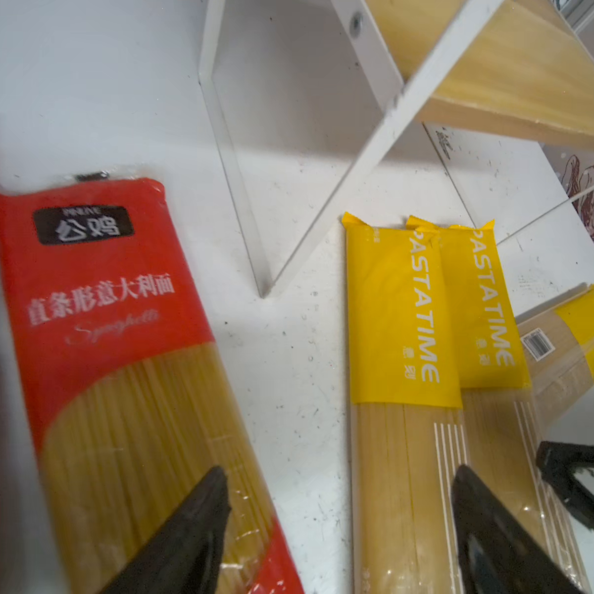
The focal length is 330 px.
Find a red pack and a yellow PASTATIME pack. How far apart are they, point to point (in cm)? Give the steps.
Red pack: pixel (136, 423), depth ≈ 15.2 cm
Yellow PASTATIME pack: pixel (404, 370), depth ≈ 23.7 cm
Difference in the image plane ≈ 13.8 cm
Depth difference = 23.7 - 15.2 = 8.5 cm
Distance = √(difference in the image plane² + depth difference²) = √(13.8² + 8.5²) = 16.2 cm
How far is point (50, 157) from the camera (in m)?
0.208
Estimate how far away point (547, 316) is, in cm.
36.5
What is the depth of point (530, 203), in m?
0.502
